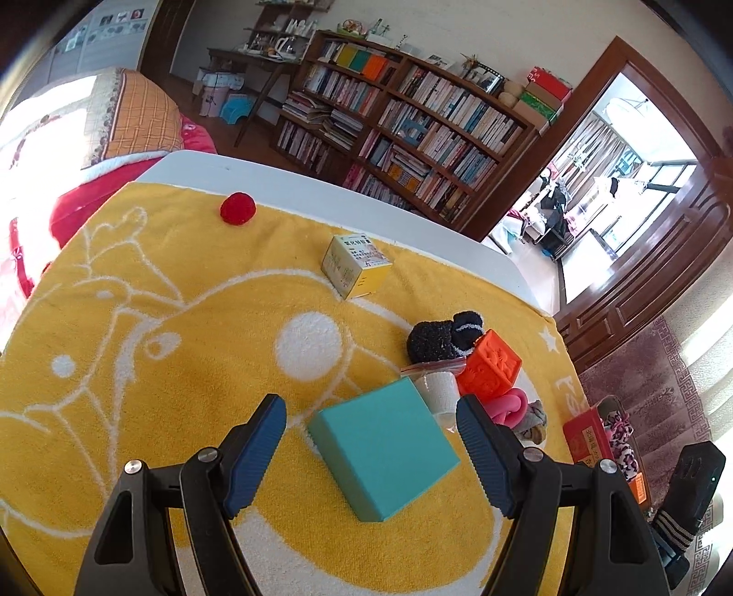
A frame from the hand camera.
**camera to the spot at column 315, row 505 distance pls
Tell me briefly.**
Somewhere near 15.4 cm.

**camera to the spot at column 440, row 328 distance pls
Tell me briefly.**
Somewhere near 25.2 cm.

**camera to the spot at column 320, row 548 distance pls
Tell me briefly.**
Somewhere near 13.5 cm.

